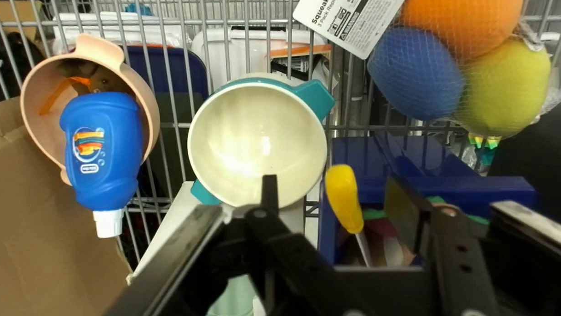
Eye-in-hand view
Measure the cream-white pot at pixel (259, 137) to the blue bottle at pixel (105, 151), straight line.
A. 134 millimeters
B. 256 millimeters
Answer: A. 134 millimeters
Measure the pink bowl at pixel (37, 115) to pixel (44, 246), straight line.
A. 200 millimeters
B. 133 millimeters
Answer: B. 133 millimeters
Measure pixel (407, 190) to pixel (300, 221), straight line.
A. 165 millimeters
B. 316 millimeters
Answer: A. 165 millimeters
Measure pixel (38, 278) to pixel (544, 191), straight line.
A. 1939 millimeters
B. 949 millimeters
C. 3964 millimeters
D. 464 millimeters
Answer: D. 464 millimeters
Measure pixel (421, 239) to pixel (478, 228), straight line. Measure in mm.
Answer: 21 millimeters.
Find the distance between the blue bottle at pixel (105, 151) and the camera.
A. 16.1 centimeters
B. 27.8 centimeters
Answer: B. 27.8 centimeters
